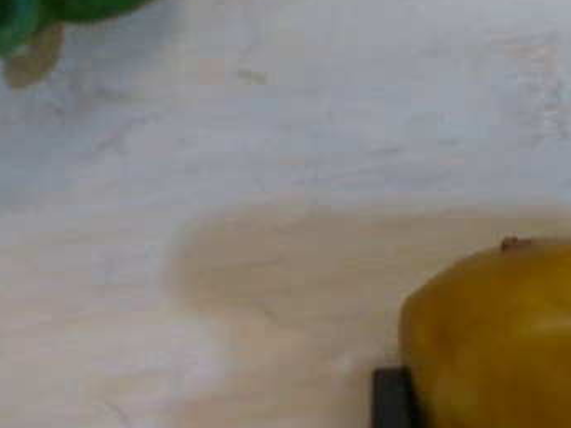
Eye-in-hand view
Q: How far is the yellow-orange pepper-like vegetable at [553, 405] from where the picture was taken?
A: 15.1 centimeters.
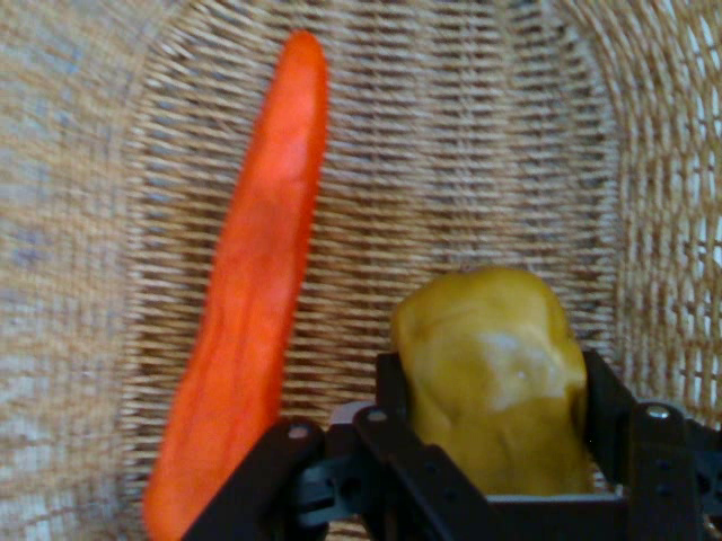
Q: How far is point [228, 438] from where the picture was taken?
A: 21.0 centimeters.
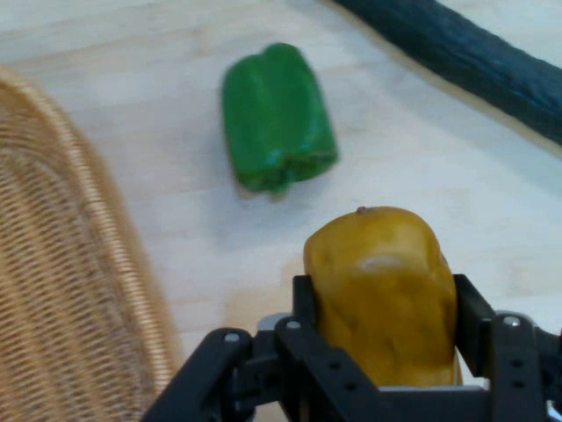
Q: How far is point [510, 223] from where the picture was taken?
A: 32.3 centimeters.
